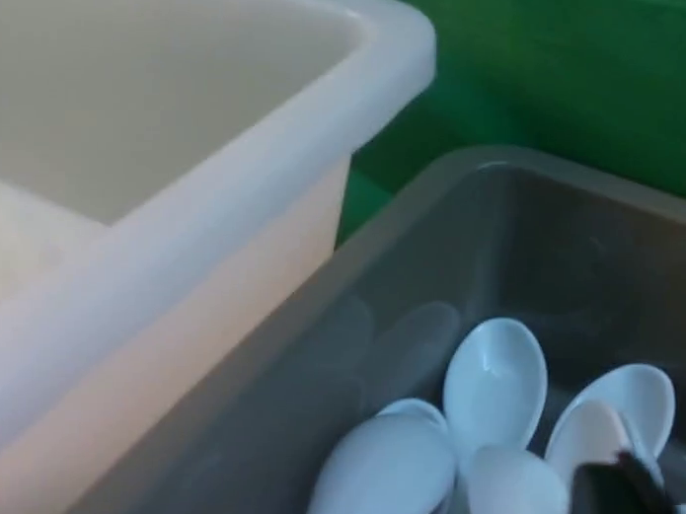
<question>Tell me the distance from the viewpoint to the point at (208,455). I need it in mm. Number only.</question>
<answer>248</answer>
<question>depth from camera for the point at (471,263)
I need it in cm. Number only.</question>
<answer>36.8</answer>
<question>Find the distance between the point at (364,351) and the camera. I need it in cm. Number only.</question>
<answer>30.9</answer>
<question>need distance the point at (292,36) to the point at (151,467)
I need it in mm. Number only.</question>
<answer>182</answer>
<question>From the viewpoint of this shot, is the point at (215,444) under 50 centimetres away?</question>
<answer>yep</answer>
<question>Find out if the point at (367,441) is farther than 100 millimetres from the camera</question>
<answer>yep</answer>
